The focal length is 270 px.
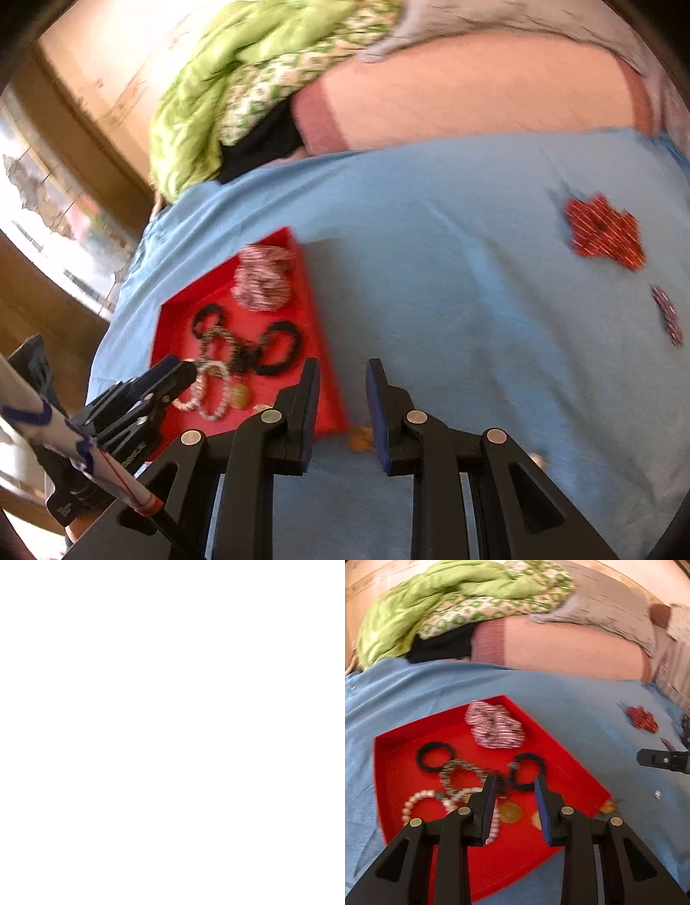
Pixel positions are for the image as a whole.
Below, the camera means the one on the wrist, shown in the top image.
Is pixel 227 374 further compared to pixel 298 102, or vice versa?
pixel 298 102

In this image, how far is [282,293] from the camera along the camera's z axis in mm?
264

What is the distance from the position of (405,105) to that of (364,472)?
1.669ft

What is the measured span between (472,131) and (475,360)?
0.402m

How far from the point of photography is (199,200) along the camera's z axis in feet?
1.796

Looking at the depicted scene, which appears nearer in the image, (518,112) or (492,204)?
(492,204)

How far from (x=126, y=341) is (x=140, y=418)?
0.403 m

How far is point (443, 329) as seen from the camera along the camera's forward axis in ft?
0.658

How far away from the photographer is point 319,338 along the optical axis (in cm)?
22.0

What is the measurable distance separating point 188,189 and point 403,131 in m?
0.522

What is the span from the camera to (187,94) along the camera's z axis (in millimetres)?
402

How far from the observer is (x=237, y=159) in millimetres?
544

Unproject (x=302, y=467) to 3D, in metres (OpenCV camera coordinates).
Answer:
(-0.011, 0.050, 0.065)

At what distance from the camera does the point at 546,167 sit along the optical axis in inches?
9.45

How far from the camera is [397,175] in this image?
343mm

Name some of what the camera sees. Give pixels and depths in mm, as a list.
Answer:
- blue sheet (453,281): 220 mm

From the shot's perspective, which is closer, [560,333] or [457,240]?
[560,333]

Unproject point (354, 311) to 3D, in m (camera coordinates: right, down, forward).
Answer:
(0.013, 0.014, 0.246)
